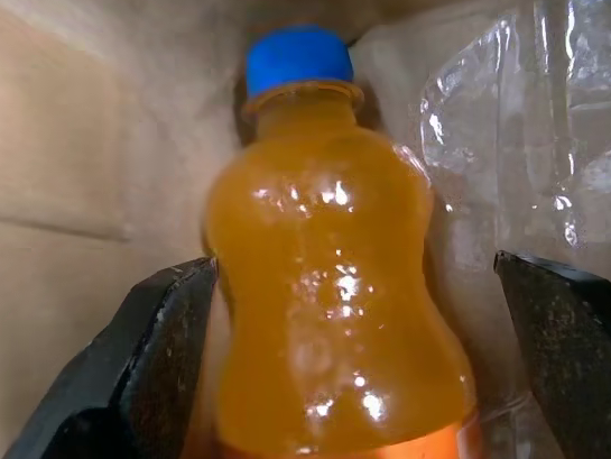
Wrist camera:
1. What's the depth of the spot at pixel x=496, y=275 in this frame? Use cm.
10.8 centimeters
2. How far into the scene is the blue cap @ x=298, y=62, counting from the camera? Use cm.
10.2 centimeters
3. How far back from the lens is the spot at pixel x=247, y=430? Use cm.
8.5 centimeters
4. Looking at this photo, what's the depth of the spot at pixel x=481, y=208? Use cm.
11.2 centimeters
